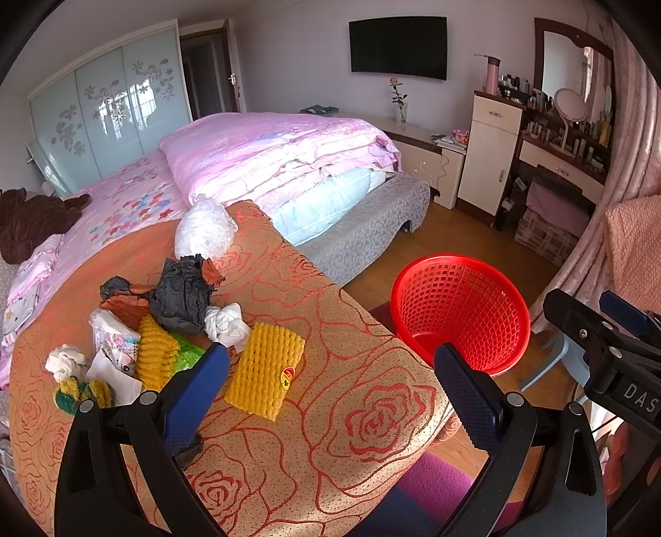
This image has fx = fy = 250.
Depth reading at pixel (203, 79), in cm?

271.0 centimetres

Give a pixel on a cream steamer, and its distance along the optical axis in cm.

not found

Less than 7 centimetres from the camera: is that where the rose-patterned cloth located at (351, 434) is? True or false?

false

